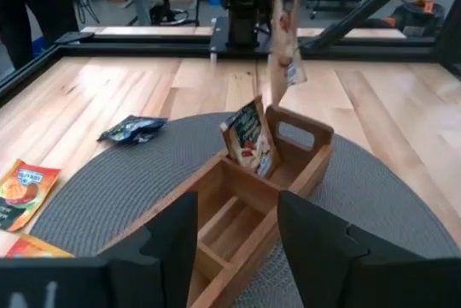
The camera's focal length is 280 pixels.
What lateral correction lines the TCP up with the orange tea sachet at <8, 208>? left 8.4 in
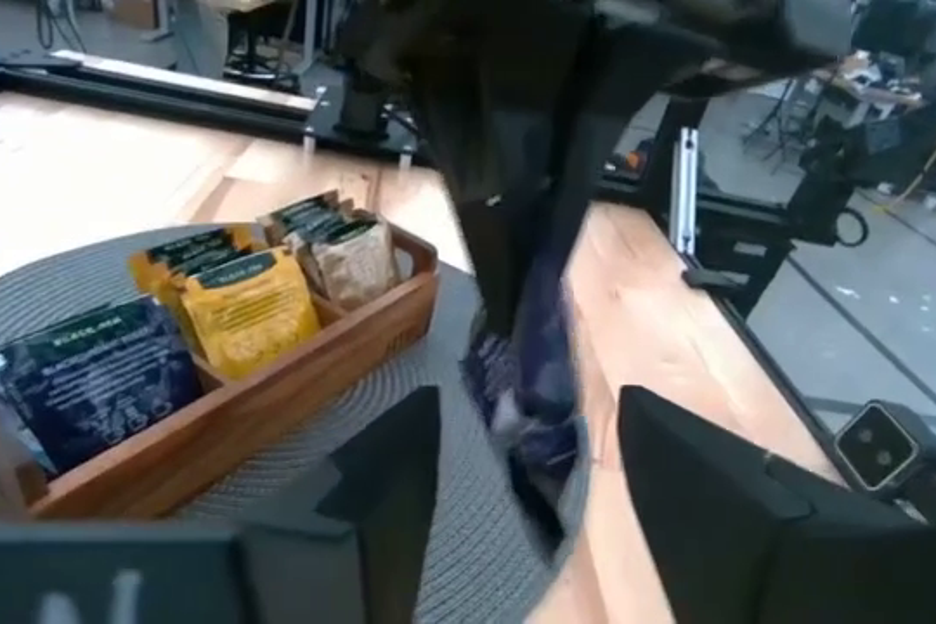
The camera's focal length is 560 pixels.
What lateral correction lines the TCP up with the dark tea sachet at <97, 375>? left 6.4 in
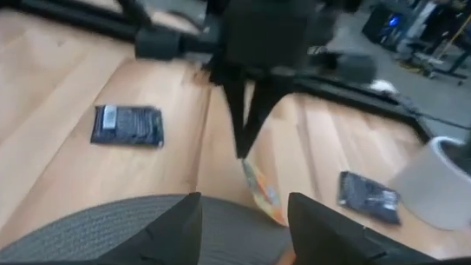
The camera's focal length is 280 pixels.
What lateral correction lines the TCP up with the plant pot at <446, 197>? right 9.5 in
